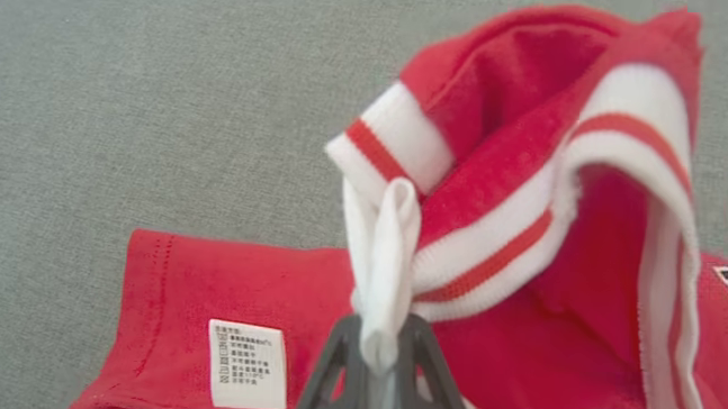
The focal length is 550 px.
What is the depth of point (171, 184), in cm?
26.3
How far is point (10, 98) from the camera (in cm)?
30.9
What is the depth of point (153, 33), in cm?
31.9
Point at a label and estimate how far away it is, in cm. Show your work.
Position in the image: (246, 347)
Endpoints: (246, 325), (246, 408)
Span in the image = 408 - 325 = 83 px
Physical span ≈ 3.0 cm
Depth = focal length · physical span / span in the image = 550 · 3.0 / 83 = 19.9 cm
